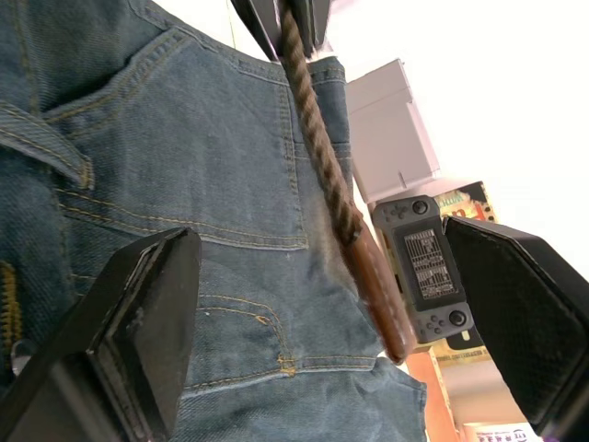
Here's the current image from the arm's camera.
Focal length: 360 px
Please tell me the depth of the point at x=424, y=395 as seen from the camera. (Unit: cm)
44.0 cm
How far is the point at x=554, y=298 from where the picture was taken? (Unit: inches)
2.4 in
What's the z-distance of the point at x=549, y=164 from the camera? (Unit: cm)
56.1 cm
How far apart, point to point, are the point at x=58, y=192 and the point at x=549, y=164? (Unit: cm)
65.6 cm
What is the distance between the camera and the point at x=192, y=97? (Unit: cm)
23.1 cm
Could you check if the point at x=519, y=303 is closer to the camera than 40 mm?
no
